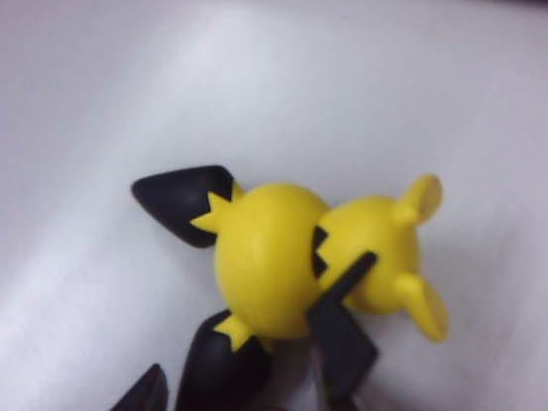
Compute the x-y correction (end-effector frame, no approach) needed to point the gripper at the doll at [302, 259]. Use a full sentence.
You point straight at the doll at [302, 259] after moving 1.3 centimeters right and 2.5 centimeters up.
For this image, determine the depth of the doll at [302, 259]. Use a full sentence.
In camera coordinates, the doll at [302, 259] has a depth of 8.8 centimeters.
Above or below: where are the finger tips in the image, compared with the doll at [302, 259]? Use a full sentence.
In the image, the finger tips are below the doll at [302, 259].
